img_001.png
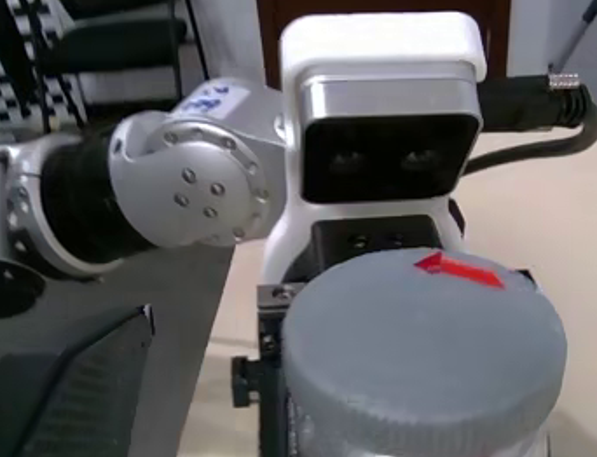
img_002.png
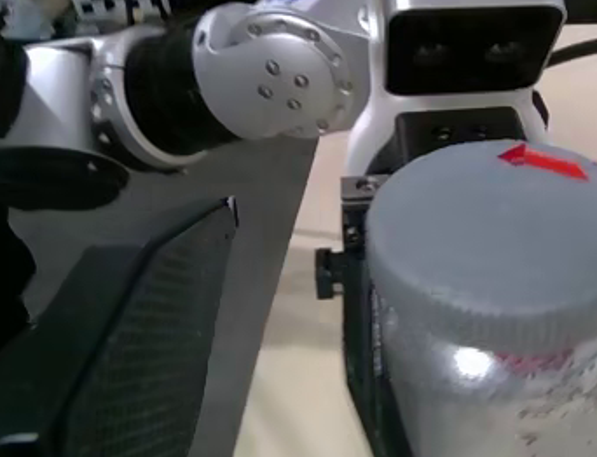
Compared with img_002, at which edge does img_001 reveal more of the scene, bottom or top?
top
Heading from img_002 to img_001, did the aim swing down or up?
up
